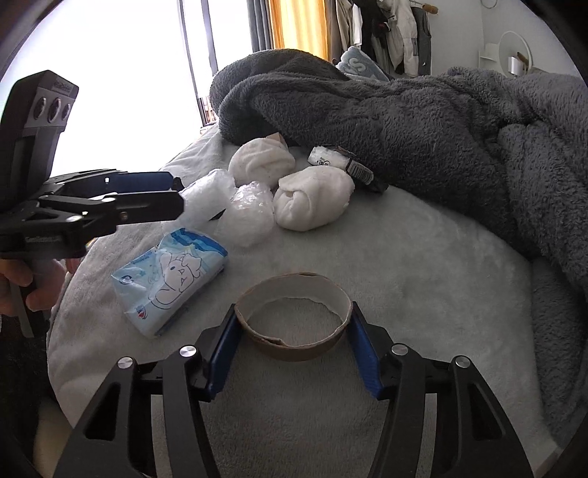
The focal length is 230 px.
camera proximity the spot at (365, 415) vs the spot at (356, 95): The spot at (365, 415)
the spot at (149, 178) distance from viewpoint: 6.1 inches
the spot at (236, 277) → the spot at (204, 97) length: 100.5 inches
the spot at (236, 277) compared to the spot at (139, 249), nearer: The spot at (236, 277)
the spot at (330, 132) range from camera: 9.4 inches
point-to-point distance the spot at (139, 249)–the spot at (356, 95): 13.0 inches
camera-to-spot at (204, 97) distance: 74.2 inches
